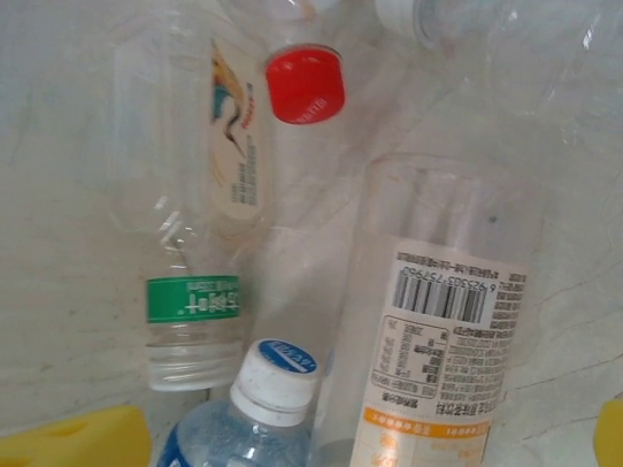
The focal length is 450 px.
> In the camera image, which side of the barcode near [446, 298] is the gripper on: left or right?
left
> Does a 20 mm forward stroke of the gripper leave the fingertips short of the barcode near [446, 298]?
yes
